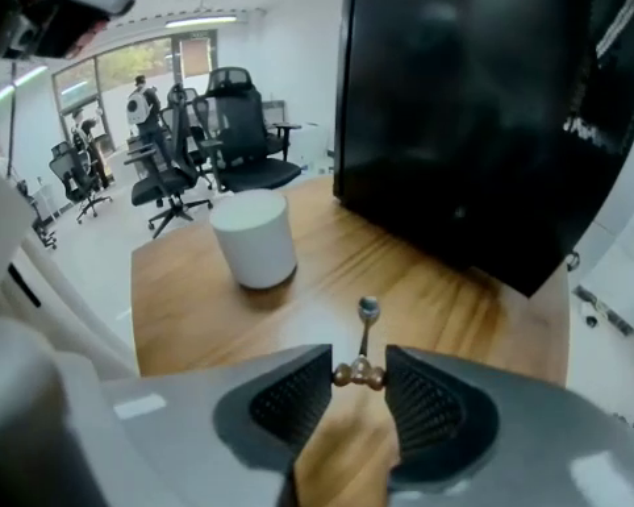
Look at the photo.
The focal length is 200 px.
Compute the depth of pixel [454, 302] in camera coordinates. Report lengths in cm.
20.4 cm from the camera.
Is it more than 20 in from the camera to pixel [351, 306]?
Nope.
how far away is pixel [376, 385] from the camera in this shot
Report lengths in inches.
It's about 3.8 in away.
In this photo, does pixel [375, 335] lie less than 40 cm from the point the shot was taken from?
Yep.
